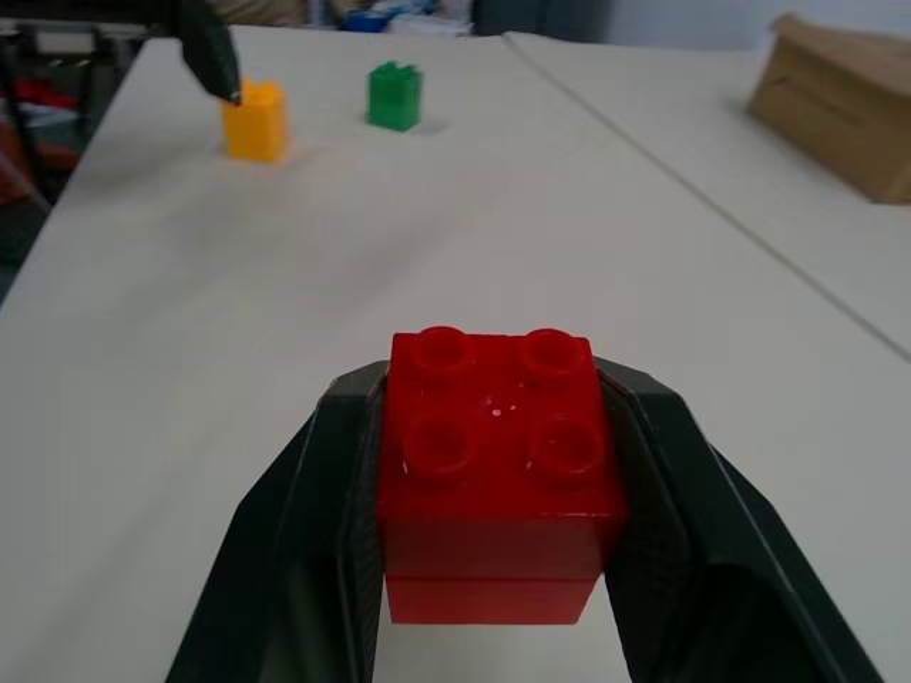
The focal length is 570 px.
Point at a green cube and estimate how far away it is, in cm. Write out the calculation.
Location: (395, 96)
Edge pixels: (393, 130), (396, 61)
Span in the image = sqrt((396 - 393)^2 + (130 - 61)^2) = 69 px
Real span ≈ 4.8 cm
Depth = focal length * real span / span in the image = 570 * 4.8 / 69 = 39.7 cm
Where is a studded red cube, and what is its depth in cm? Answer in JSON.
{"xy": [491, 471], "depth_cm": 7.2}
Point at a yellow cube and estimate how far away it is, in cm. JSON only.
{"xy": [256, 120], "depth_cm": 33.5}
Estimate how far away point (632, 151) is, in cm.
44.6
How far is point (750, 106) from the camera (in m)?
0.574
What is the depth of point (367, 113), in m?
0.426
